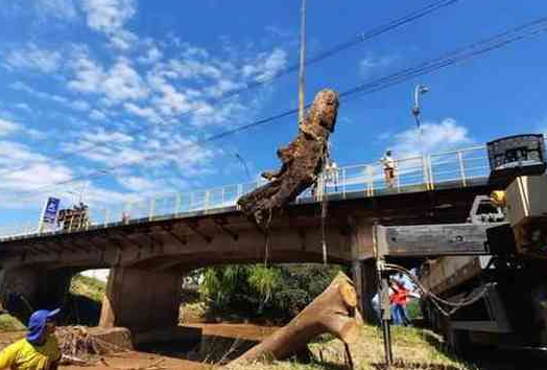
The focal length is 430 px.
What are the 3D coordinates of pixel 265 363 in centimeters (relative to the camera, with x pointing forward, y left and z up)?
(598, 11, -237)

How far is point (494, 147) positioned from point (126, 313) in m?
24.4

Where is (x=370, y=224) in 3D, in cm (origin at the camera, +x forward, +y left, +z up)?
(1643, -361, -144)

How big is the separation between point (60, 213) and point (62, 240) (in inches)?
119

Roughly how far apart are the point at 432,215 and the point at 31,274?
110ft

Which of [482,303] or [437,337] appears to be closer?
[482,303]

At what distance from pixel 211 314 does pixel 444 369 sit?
31115 millimetres

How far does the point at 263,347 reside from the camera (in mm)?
6497

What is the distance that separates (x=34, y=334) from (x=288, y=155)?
6607mm

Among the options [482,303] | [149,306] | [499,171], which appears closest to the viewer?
[482,303]

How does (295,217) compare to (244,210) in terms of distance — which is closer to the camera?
(244,210)

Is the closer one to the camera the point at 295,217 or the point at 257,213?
the point at 257,213

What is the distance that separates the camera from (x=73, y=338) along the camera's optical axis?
65.0 ft

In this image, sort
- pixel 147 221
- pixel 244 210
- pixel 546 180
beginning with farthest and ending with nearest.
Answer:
1. pixel 147 221
2. pixel 244 210
3. pixel 546 180

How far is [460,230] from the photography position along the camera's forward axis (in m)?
4.43

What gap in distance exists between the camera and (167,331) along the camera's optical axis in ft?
91.4

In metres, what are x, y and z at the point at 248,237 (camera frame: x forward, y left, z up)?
(21.14, 1.20, -2.51)

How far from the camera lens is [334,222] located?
17.9m

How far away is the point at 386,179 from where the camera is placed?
1614 centimetres

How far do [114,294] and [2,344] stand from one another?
5948 mm

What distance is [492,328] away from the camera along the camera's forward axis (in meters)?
4.57

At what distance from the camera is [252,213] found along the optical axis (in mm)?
12195

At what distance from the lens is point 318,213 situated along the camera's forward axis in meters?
17.9
